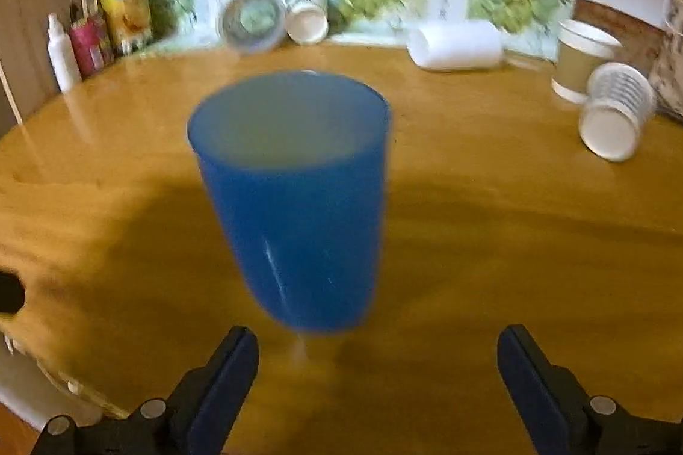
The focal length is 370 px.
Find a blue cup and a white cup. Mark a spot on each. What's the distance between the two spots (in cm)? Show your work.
Blue cup: at (291, 150), depth ≈ 9.8 cm
White cup: at (619, 106), depth ≈ 24.2 cm
Offset in the image plane ≈ 23.1 cm
Depth offset = 24.2 − 9.8 = 14.4 cm
Straight-line distance = √(offset in the image plane² + depth offset²) = √(23.1² + 14.4²) = 27.2 cm
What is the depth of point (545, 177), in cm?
25.4
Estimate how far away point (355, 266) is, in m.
0.136
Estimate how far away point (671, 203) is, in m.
0.245
